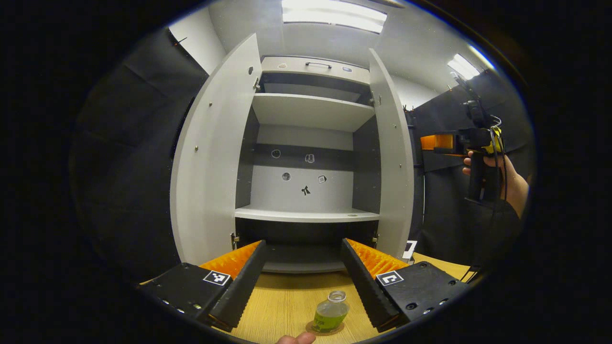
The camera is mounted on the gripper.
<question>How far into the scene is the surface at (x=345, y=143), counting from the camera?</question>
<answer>Roughly 71.3 centimeters.</answer>
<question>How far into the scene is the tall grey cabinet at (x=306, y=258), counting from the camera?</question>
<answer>Roughly 48.7 centimeters.</answer>
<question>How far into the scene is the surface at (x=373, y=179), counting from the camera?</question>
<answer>Roughly 51.8 centimeters.</answer>
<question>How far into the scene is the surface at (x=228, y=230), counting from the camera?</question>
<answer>Roughly 32.6 centimeters.</answer>
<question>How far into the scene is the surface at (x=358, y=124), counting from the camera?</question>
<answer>Roughly 62.9 centimeters.</answer>
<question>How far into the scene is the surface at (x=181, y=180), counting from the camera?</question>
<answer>Roughly 15.8 centimeters.</answer>
